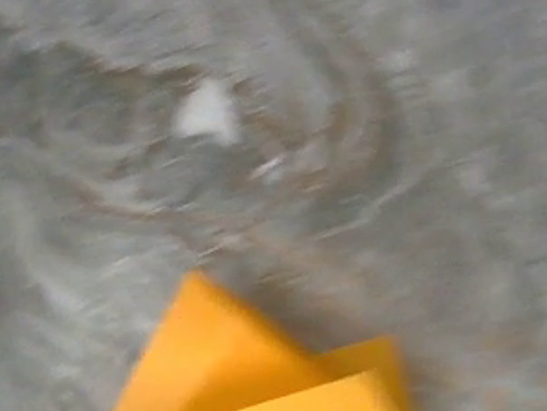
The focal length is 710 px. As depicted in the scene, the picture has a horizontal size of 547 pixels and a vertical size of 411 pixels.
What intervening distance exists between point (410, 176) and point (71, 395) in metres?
0.130

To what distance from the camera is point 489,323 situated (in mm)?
156

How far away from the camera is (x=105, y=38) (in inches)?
8.84

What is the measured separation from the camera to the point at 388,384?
167 mm

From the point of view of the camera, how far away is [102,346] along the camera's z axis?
0.709 feet

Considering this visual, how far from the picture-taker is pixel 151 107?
0.698ft

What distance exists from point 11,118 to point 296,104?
4.42 inches

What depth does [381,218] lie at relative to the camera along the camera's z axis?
0.172 m

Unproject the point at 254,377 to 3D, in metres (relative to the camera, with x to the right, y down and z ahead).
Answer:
(-0.005, 0.042, 0.168)

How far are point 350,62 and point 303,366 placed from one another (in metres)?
0.076

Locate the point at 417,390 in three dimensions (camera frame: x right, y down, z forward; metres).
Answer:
(0.034, 0.044, 0.163)

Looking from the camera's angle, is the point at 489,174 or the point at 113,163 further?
the point at 113,163

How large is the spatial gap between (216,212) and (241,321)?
0.121ft

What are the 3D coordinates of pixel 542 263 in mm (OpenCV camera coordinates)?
(58, 13, 152)

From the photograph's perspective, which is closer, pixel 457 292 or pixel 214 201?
pixel 457 292

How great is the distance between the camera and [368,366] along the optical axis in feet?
0.558

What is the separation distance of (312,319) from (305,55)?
0.223 feet

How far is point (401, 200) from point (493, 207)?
0.022 meters

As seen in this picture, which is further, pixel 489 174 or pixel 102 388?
pixel 102 388

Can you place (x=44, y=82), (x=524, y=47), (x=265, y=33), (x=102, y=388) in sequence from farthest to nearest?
1. (x=44, y=82)
2. (x=102, y=388)
3. (x=265, y=33)
4. (x=524, y=47)

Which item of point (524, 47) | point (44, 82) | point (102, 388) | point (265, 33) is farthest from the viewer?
point (44, 82)

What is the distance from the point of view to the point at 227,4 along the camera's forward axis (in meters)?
0.201

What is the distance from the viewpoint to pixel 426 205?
0.546 ft
